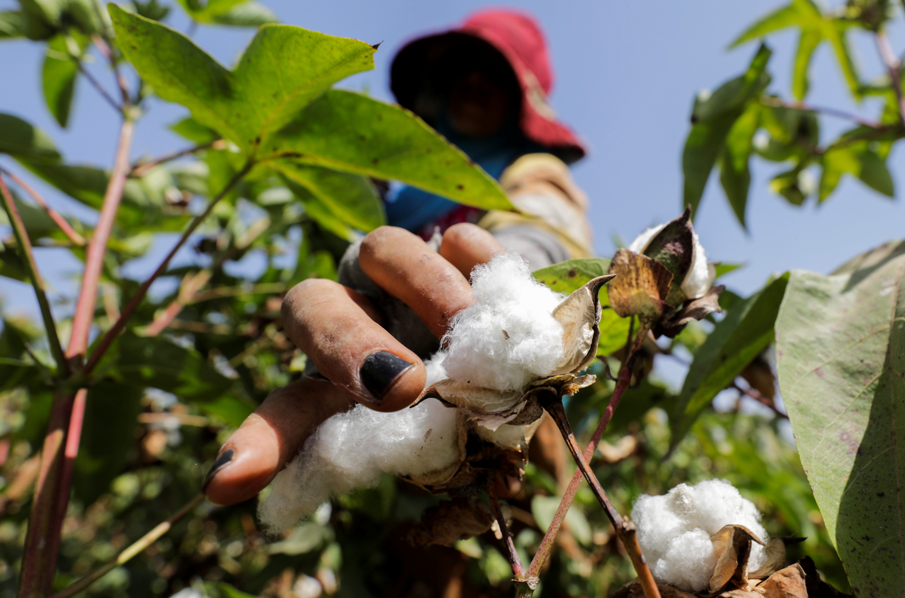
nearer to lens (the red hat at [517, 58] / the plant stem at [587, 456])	the plant stem
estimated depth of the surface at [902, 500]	27 centimeters
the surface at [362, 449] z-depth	28 centimeters
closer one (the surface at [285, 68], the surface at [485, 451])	the surface at [485, 451]
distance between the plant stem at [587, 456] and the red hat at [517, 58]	77 centimeters
